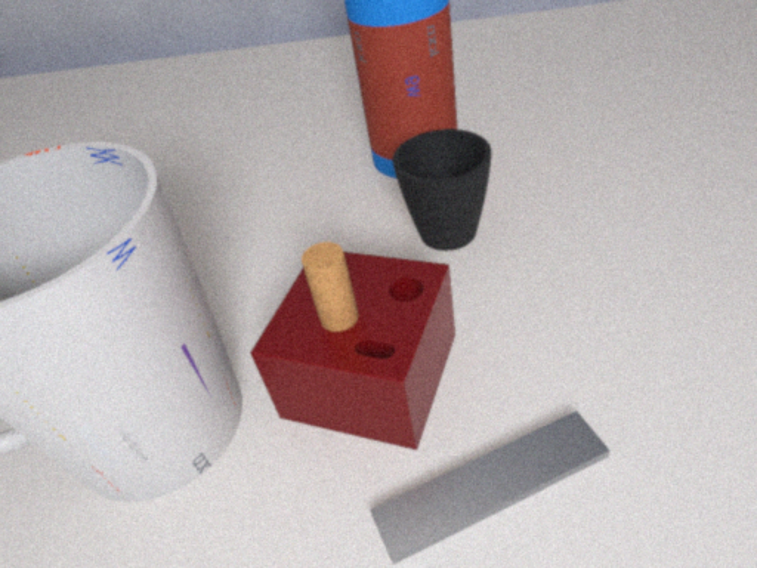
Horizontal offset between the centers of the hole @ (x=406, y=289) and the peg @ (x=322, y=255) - 3.2 centimeters
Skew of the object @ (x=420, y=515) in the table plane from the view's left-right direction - 23 degrees
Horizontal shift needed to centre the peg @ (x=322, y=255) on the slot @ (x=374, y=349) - 2.6 centimeters
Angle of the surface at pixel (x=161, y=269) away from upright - 3 degrees
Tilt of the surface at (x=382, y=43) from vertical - 0 degrees
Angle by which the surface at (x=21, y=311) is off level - 88 degrees
